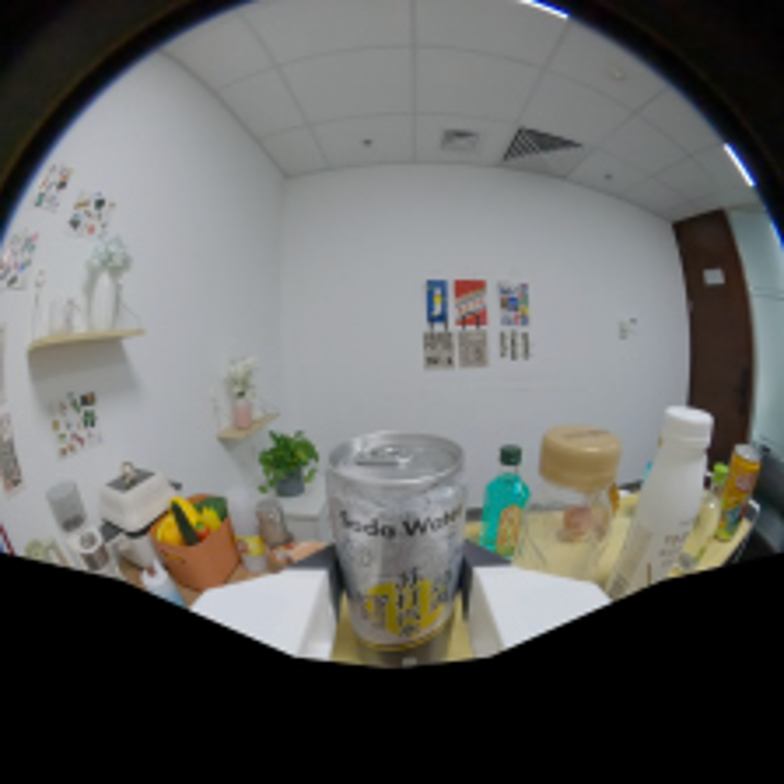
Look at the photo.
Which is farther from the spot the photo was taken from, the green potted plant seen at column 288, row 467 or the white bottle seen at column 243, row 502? The green potted plant
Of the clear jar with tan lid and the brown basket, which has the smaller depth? The clear jar with tan lid
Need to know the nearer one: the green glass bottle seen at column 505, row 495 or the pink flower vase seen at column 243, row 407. The green glass bottle
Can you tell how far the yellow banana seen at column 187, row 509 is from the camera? 51.9 cm
